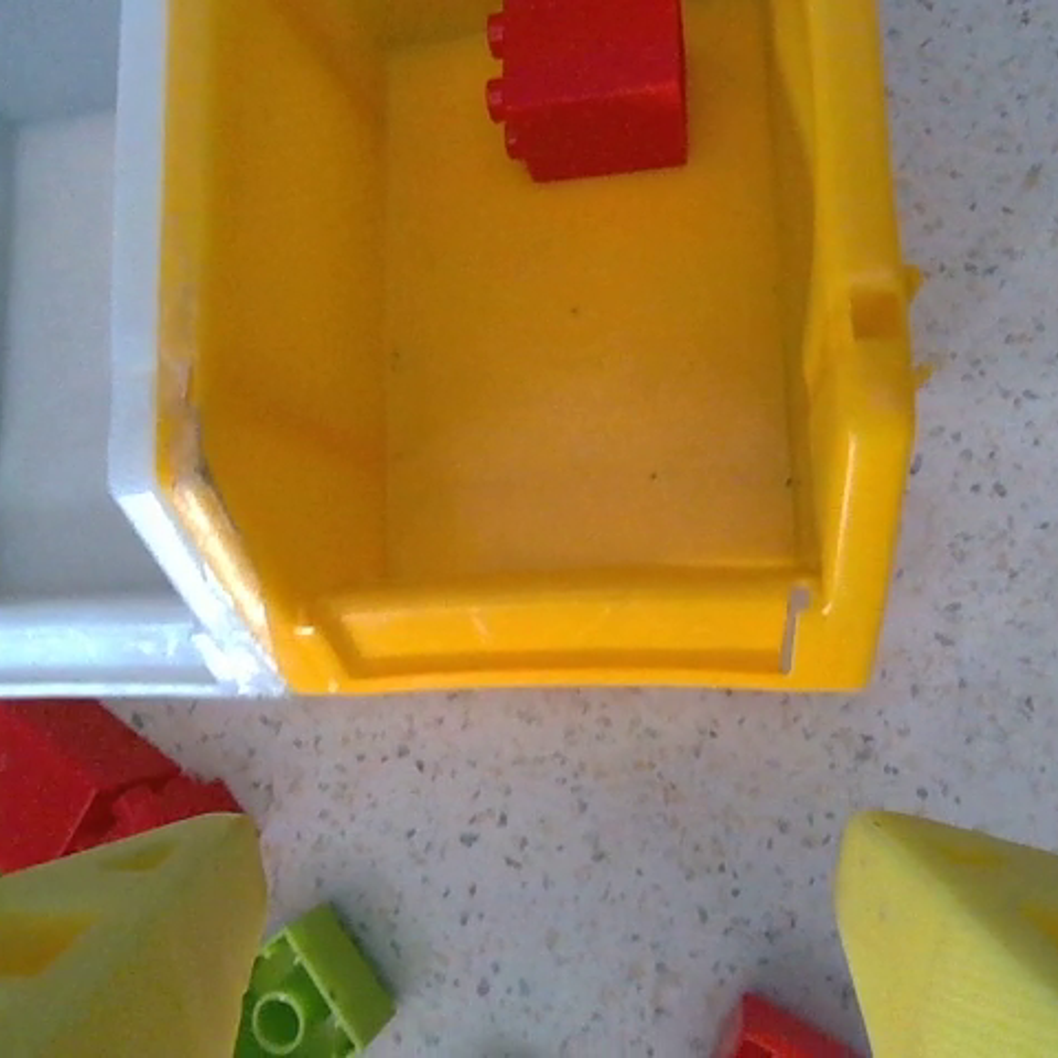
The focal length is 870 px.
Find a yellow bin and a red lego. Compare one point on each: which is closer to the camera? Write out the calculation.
Yellow bin: pixel (574, 375), depth ~ 21.0 cm
Red lego: pixel (594, 87), depth ~ 18.5 cm
Depths: 18.5 < 21.0
Closer to the camera: red lego
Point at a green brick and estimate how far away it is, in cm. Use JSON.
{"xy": [311, 1003], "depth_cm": 19.3}
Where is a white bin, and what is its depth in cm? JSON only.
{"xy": [3, 331], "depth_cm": 25.1}
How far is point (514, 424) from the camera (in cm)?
21.2
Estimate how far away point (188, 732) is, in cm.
22.9
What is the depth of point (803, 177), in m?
0.150
